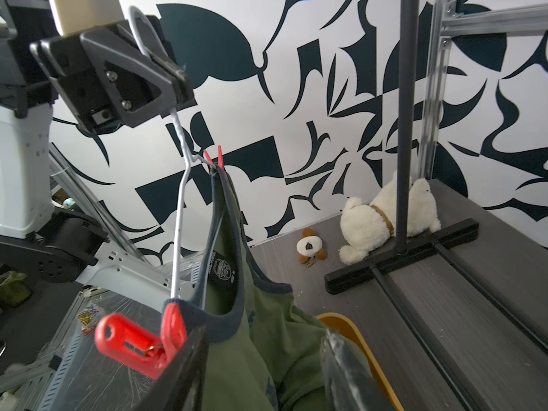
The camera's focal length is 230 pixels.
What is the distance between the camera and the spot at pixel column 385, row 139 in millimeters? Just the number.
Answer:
721
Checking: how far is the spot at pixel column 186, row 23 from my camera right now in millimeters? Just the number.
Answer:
492
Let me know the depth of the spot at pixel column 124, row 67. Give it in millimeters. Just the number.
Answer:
166
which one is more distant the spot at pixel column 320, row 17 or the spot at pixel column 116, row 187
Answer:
spot at pixel column 116, row 187
